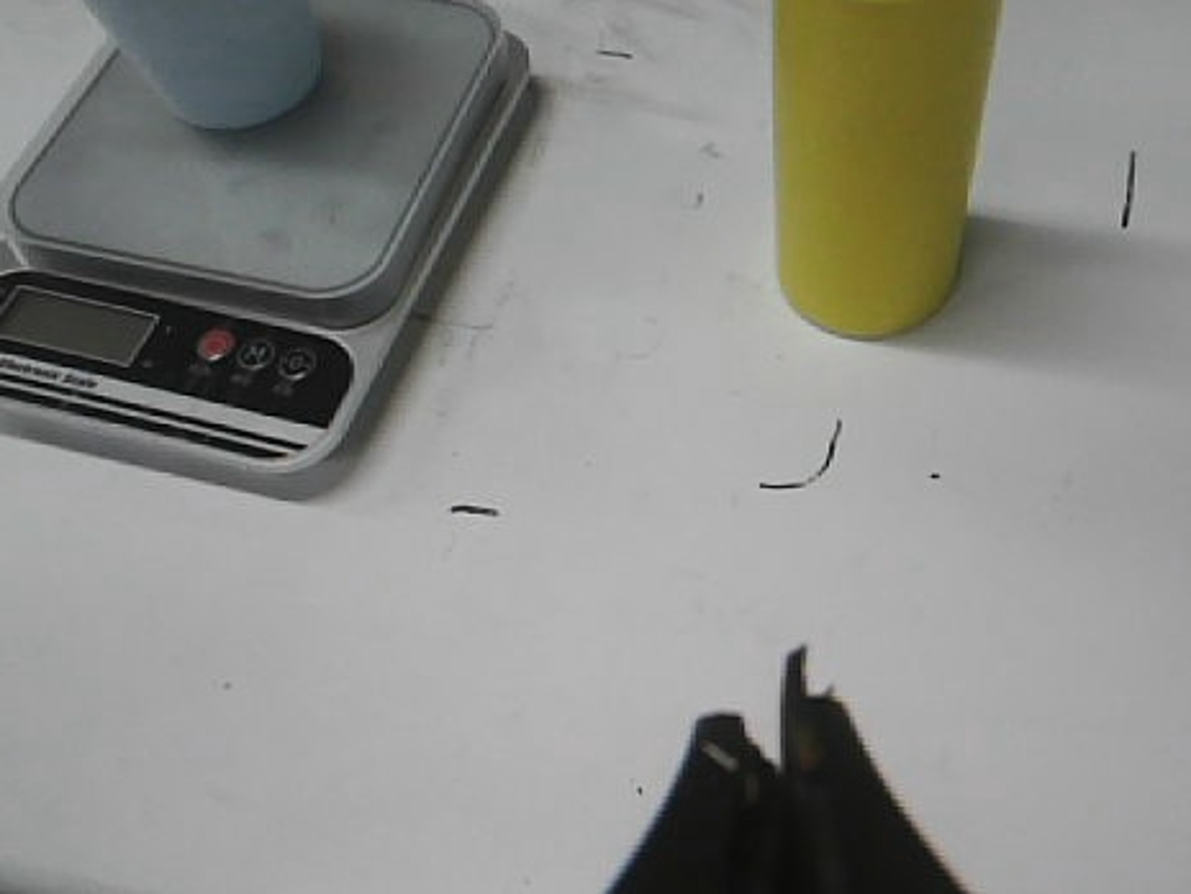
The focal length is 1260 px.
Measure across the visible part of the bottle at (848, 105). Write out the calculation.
Real size ≈ 5.9 cm
Edges: (776, 105), (981, 105)
Size in pixels = 981 - 776 = 205 px
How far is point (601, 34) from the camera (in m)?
0.520
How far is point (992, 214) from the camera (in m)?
0.463
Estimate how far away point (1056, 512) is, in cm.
39.9
